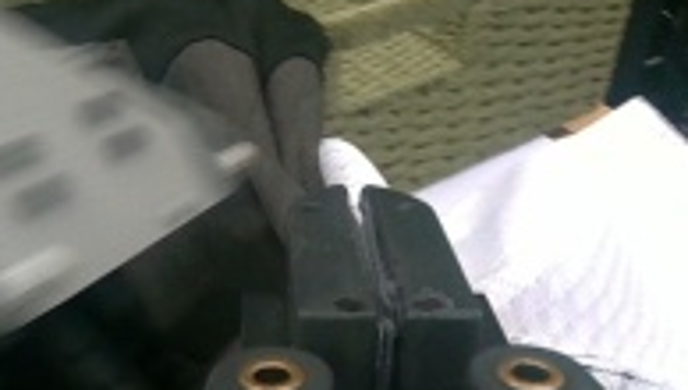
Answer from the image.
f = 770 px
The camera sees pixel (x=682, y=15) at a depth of 66.1 inches.
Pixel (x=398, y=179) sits 16.3 inches from the camera.
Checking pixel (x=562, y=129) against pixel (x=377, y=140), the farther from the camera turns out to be pixel (x=562, y=129).
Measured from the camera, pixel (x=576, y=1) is 17.5 inches away.
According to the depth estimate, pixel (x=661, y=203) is 16.8 inches from the camera.
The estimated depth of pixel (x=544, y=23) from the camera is 17.1 inches.
